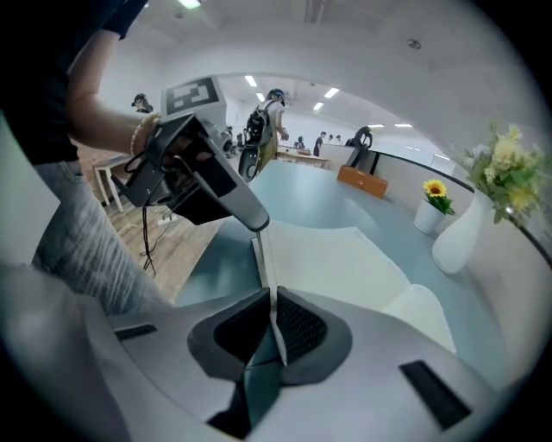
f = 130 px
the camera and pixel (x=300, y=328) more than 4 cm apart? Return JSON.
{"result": true}
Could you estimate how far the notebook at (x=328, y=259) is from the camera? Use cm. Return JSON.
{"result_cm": 16.1}
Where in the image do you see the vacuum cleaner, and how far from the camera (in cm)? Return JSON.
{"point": null, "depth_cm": null}
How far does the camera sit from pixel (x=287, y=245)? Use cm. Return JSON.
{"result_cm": 17.2}
